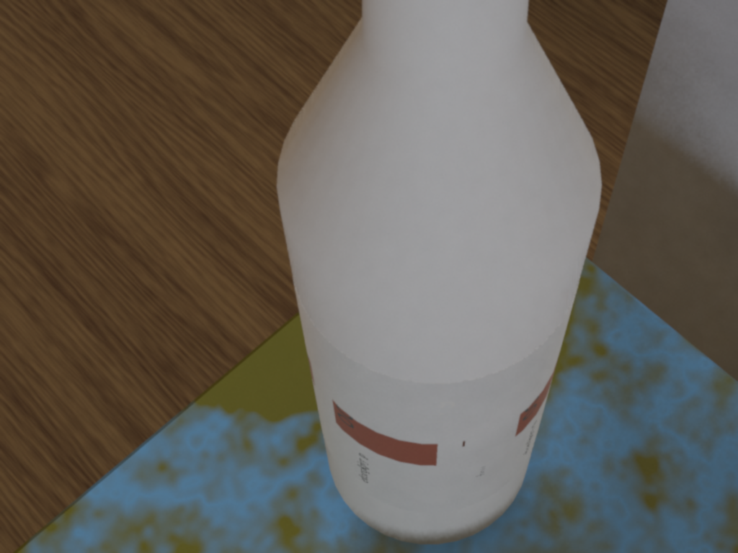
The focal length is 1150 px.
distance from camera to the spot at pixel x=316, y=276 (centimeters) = 26.1
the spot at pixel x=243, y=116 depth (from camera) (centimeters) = 149.6
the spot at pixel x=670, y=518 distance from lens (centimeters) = 41.7
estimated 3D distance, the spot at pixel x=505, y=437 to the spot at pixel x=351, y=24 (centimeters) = 129.0
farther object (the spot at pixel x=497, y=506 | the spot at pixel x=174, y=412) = spot at pixel x=174, y=412
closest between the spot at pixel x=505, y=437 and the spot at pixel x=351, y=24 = spot at pixel x=505, y=437
